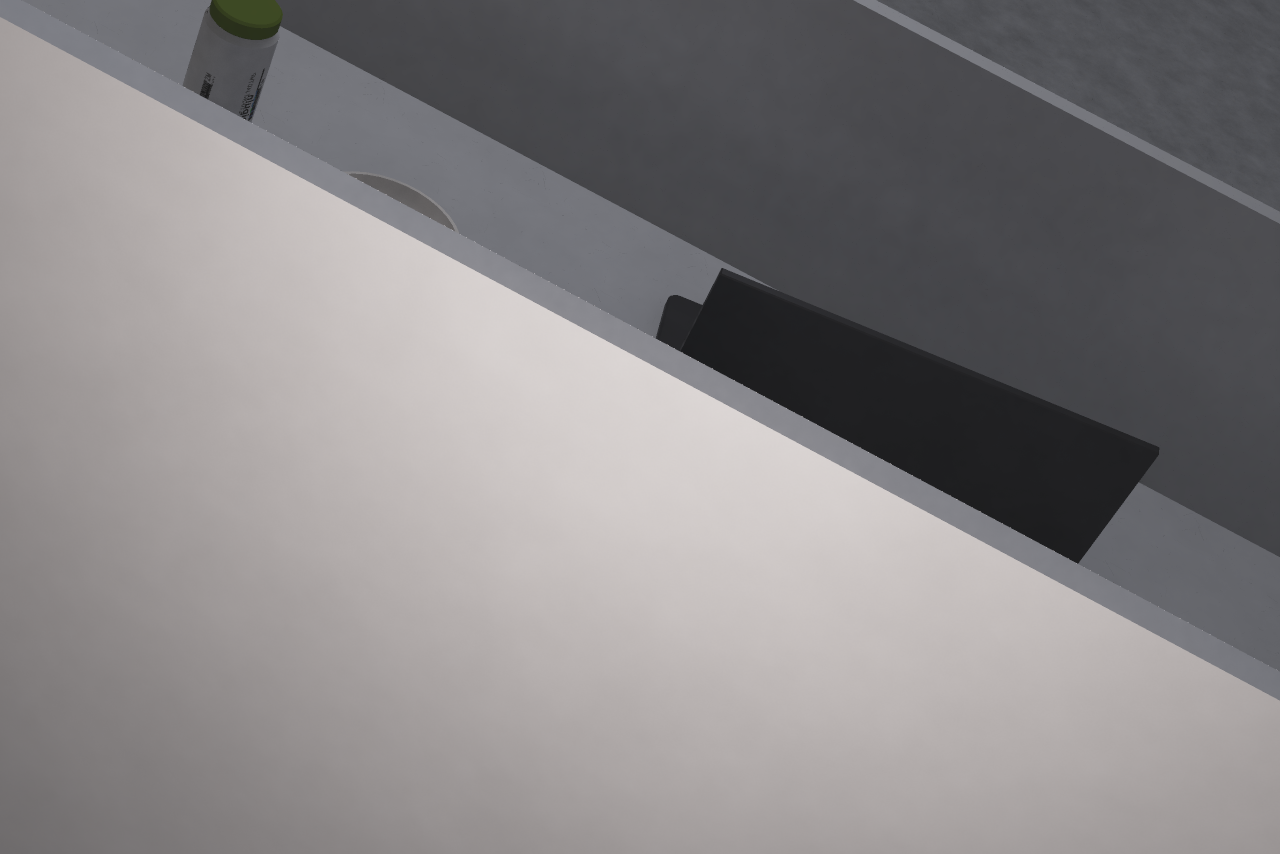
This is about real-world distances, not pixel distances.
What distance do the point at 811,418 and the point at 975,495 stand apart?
13.9 centimetres

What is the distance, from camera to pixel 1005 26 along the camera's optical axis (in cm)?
456.6

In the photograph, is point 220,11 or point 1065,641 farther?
point 220,11

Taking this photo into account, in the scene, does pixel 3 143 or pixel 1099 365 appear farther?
pixel 1099 365

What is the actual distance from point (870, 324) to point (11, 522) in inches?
45.06

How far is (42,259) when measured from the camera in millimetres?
1268

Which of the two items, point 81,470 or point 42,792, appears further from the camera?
point 42,792

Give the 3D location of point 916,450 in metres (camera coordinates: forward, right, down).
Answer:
(1.914, 0.206, 0.017)

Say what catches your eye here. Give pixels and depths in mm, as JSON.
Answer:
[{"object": "jar", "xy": [234, 53], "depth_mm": 2015}]

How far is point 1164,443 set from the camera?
233.1 cm

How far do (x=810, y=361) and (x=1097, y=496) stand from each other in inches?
9.42

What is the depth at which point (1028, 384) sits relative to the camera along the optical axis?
2345mm

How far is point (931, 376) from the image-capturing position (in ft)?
6.108

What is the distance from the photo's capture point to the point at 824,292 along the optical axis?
2.364 meters

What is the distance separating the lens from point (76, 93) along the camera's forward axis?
1.208 metres

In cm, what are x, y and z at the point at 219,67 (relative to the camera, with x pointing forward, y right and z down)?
(202.5, -33.1, -28.3)

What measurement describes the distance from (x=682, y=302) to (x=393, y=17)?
0.425 m

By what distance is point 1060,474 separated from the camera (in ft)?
6.239
